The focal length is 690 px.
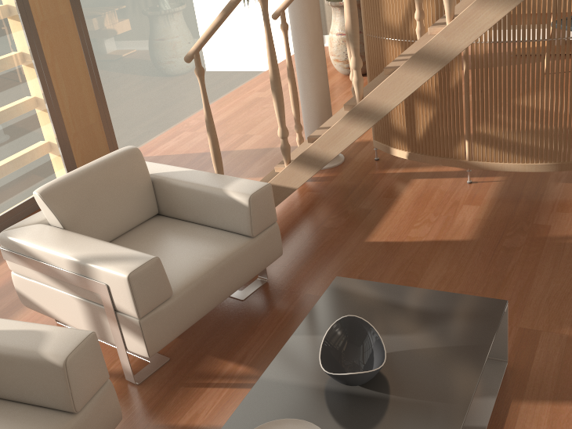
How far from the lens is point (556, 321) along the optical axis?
291 centimetres

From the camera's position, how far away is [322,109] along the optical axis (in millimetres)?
4602

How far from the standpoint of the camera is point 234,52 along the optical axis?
681 cm

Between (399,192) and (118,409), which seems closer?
(118,409)

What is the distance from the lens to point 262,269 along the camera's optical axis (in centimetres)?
325

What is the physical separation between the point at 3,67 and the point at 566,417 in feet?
12.5

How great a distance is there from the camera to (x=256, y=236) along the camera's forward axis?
3.18 m

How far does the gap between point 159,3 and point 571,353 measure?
437 cm

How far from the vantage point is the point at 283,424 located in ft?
7.06

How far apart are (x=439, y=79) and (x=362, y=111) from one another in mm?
1137

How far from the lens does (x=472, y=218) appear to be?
150 inches

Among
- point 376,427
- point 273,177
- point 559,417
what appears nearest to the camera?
point 376,427

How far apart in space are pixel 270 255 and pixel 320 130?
677mm

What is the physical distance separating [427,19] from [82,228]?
2224 mm

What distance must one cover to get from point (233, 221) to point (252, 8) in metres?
4.40

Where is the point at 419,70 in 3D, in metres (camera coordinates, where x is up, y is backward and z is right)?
(0.60, -2.88, 0.56)

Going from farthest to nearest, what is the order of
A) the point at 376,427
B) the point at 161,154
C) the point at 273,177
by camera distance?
the point at 161,154
the point at 273,177
the point at 376,427

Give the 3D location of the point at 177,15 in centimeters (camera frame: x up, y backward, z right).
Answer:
(171, -597, -93)

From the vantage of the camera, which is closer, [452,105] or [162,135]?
[452,105]

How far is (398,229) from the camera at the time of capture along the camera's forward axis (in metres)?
3.82

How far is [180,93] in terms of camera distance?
6105mm

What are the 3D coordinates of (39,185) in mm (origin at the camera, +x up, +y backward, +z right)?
(202, -4785, -1687)

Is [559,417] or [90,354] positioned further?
[559,417]
